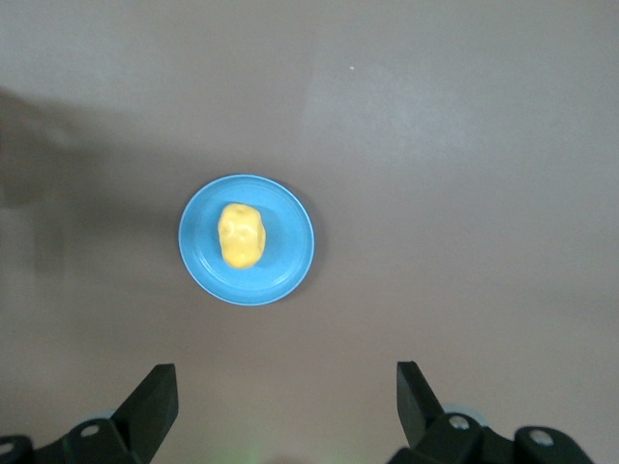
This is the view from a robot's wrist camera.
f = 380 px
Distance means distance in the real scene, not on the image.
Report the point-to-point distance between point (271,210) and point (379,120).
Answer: A straight line from point (271,210) to point (379,120) would be 0.197 metres long.
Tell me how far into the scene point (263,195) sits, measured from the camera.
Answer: Relative to the camera, point (263,195) sits at a depth of 0.538 metres.
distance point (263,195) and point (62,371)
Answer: The distance from point (263,195) to point (62,371) is 0.467 metres.
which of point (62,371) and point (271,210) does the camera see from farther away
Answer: Of point (62,371) and point (271,210), the one with the larger depth is point (62,371).
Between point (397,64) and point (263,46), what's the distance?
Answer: The distance from point (397,64) to point (263,46) is 0.180 metres.
